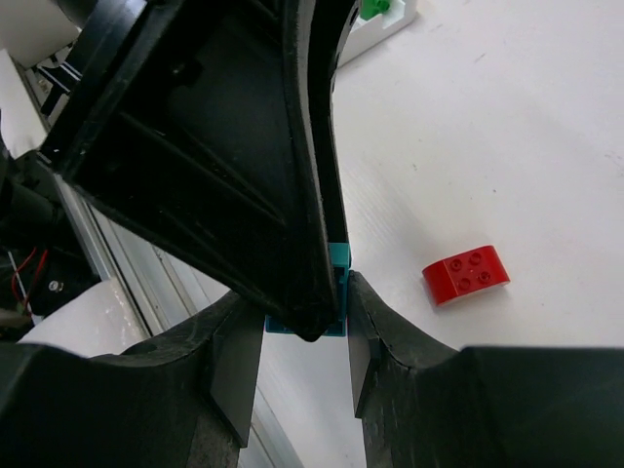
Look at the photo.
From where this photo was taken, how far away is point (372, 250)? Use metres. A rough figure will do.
0.36
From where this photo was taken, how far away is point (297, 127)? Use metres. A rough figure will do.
0.09
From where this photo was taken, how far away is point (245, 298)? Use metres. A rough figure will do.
0.11
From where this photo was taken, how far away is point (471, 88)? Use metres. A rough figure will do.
0.40
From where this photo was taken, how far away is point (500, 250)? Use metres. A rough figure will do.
0.34
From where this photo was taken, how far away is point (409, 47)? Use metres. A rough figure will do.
0.43
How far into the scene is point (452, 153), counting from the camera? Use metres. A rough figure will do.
0.38
